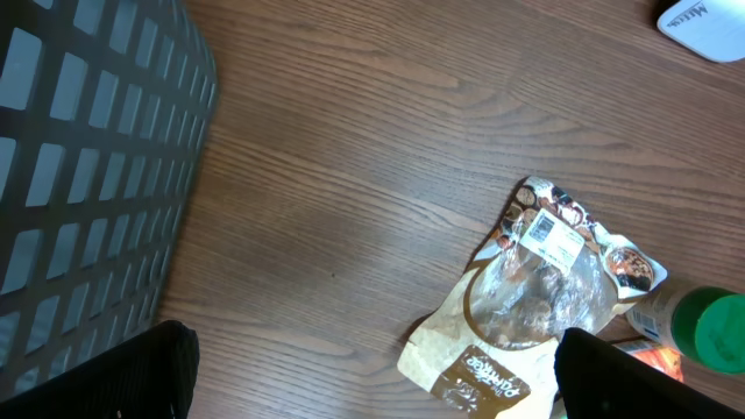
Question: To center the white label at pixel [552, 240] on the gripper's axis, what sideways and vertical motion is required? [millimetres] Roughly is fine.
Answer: You'd move 164 millimetres to the right and 104 millimetres down.

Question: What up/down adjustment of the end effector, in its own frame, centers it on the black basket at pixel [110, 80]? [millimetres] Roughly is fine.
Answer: Around 49 millimetres up, I think.

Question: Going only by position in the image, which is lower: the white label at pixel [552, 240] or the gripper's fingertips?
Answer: The gripper's fingertips are lower in the image.

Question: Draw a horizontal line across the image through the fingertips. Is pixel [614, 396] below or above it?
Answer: In the image, pixel [614, 396] is below the fingertips.

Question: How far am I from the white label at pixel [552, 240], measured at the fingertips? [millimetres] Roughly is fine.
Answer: Around 300 millimetres, I'd say.

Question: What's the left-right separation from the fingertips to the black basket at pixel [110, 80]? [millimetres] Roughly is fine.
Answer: 127 millimetres to the left, roughly.

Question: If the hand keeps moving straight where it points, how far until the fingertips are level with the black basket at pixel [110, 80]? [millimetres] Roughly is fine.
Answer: Roughly 119 millimetres ahead of the tips.

